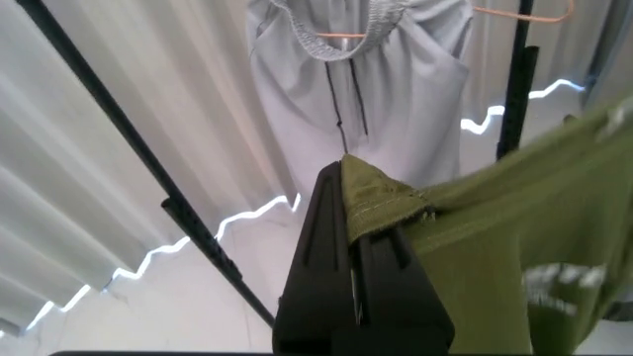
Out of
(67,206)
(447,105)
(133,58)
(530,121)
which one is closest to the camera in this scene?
(447,105)

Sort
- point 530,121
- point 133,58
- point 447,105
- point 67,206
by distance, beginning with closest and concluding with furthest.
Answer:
point 447,105 < point 133,58 < point 67,206 < point 530,121

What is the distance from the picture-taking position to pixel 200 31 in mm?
1019

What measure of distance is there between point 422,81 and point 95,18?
99.9 cm

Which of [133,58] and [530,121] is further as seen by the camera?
[530,121]

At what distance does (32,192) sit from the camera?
1123 mm

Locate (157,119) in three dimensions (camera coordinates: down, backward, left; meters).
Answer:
(-0.218, -1.151, 0.560)

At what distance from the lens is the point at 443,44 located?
359 mm

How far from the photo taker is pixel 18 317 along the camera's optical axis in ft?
4.441

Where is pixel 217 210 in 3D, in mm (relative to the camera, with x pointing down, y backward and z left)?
(139, -1456, 436)

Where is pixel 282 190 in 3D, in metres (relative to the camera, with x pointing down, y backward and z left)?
(0.051, -1.493, 0.143)

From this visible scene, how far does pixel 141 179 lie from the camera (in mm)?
1255

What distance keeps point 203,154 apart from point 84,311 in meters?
0.866

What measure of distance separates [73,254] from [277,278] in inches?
33.88

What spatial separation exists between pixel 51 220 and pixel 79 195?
0.136m

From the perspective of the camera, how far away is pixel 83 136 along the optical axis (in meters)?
1.098

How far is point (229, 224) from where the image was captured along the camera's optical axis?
4.971 ft

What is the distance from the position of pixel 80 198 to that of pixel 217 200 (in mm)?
513

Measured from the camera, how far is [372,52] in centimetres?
42.4

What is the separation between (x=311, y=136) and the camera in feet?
2.041

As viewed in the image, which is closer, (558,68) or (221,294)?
(221,294)

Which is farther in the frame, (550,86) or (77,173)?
(550,86)

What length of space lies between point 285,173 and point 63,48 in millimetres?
1068
